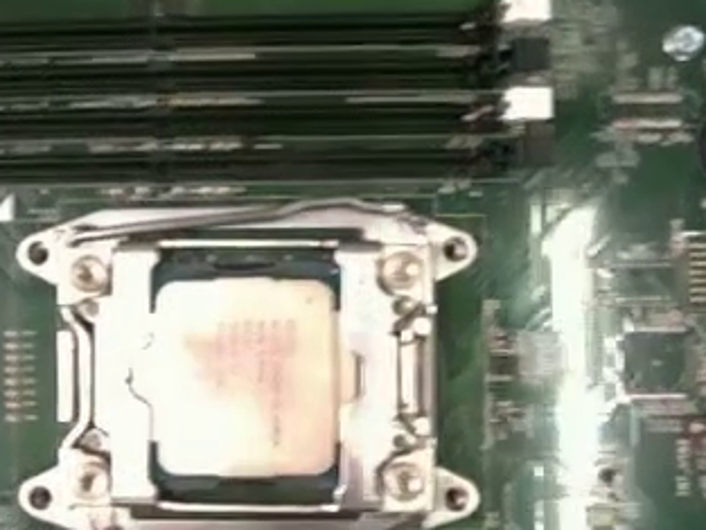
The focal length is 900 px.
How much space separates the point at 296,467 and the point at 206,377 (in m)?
0.028

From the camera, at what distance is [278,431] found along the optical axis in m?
0.195

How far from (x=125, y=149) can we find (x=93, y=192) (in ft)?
0.040

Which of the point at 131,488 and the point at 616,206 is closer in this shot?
the point at 131,488

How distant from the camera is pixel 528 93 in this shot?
194 mm

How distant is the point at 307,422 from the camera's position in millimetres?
196

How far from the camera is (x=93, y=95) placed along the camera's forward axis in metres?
0.201

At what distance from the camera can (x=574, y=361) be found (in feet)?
0.693

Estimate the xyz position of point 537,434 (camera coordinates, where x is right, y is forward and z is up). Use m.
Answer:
(0.041, 0.209, -0.039)

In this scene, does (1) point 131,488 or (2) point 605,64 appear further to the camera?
(2) point 605,64

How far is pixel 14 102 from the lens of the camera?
19.9cm

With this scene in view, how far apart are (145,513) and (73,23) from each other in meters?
0.112

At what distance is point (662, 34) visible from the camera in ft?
0.713

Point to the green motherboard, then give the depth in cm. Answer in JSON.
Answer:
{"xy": [648, 434], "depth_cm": 21.2}

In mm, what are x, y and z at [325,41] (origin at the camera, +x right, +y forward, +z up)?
(-7, 206, 50)

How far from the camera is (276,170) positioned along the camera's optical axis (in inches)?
8.02

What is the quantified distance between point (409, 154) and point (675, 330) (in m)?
0.072
